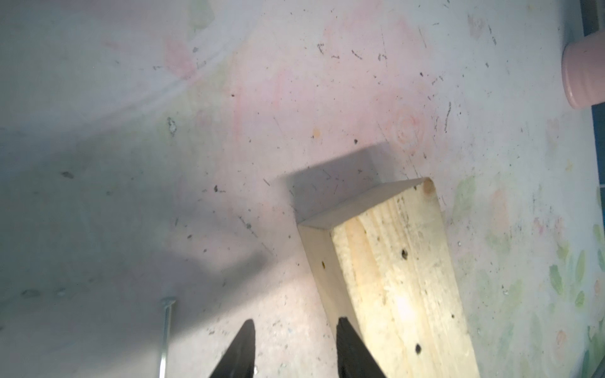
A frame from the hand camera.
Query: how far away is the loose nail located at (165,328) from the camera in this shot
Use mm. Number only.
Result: 104
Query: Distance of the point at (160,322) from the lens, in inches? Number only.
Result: 4.1
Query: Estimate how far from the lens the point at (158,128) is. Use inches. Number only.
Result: 4.1
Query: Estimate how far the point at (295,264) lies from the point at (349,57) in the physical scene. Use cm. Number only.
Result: 13.9
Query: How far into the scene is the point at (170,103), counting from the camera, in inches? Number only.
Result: 4.2
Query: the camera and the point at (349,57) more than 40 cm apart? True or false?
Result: false
